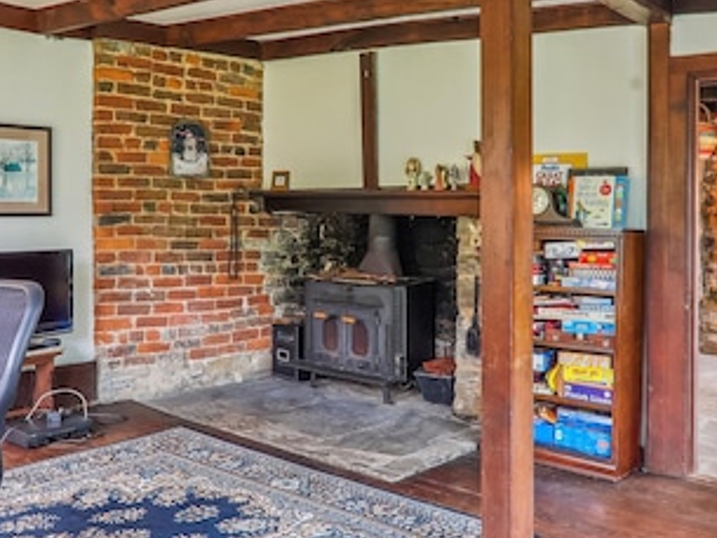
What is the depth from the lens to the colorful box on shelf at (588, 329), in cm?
391.0
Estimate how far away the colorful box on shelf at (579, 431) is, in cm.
393.6
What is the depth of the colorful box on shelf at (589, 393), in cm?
390.1
